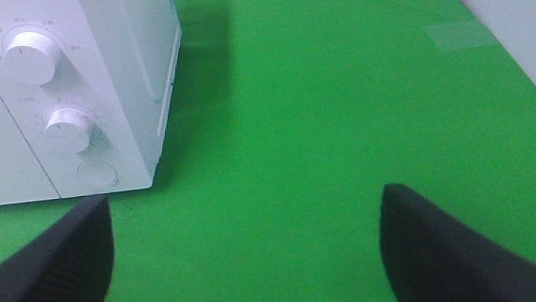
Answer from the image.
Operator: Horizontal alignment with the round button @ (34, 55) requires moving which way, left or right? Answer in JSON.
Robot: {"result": "left"}
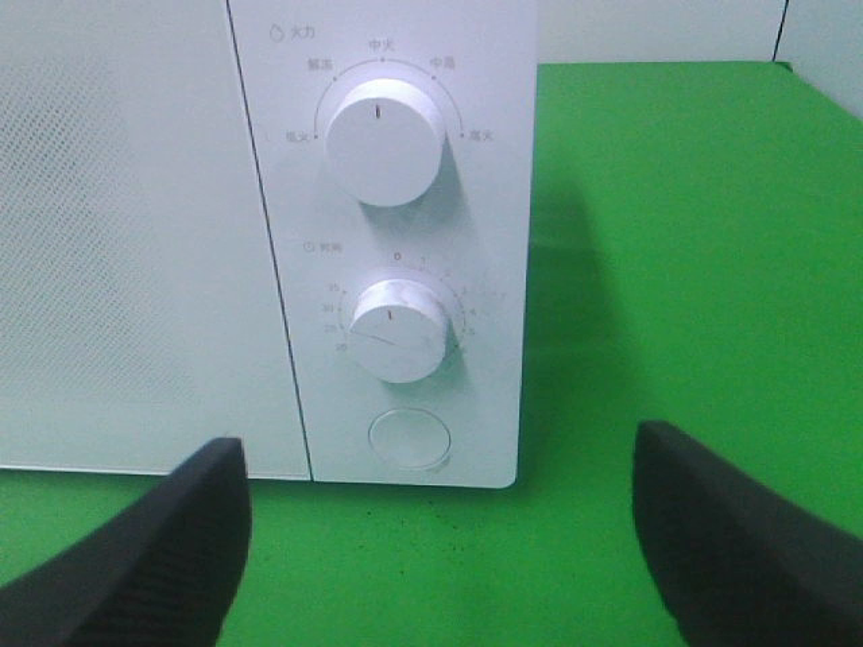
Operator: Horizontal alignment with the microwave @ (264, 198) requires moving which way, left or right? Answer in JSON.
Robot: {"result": "left"}
